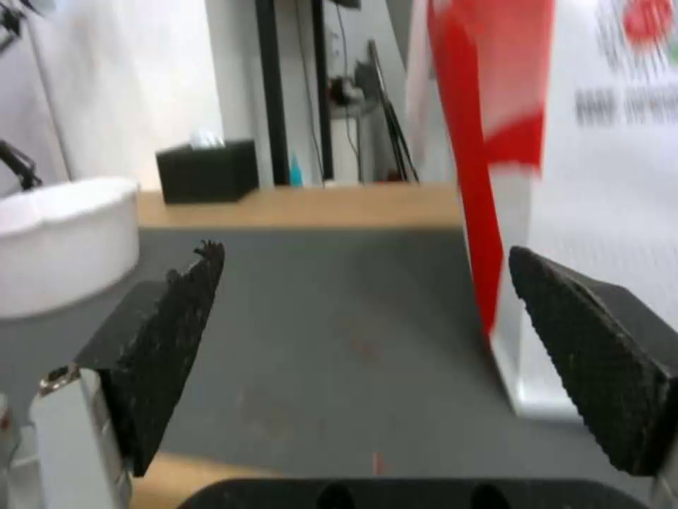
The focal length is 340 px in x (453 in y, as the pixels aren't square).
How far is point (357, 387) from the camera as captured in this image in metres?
0.309

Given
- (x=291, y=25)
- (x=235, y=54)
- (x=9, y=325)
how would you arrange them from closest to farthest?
(x=9, y=325) < (x=235, y=54) < (x=291, y=25)

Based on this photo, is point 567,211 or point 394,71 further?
point 394,71

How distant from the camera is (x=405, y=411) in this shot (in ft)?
0.932

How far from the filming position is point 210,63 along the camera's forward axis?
0.861 meters

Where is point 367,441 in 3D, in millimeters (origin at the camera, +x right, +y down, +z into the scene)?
(20, 109, 265)

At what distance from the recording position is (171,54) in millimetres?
877

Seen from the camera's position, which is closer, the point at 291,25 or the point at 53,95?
the point at 53,95

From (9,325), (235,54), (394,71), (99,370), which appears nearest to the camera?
(99,370)

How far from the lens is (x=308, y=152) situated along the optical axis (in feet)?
4.904

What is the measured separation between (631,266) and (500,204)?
0.083 m

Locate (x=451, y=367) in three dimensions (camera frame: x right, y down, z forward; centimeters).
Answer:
(10.2, 7.9, 31.8)

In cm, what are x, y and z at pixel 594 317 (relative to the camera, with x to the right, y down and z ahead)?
(6.2, 1.2, 8.3)

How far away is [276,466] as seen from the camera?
25.6 centimetres

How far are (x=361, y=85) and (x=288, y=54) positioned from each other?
1170 mm

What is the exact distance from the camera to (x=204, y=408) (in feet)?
0.988

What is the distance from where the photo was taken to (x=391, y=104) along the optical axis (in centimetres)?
281.4

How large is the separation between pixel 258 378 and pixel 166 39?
0.820 meters

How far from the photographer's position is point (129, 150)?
0.984 meters

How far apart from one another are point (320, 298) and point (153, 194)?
75.4cm

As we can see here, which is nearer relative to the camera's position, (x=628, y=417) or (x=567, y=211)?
(x=628, y=417)

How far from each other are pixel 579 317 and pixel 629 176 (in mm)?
172

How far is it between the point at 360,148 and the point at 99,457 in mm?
2026
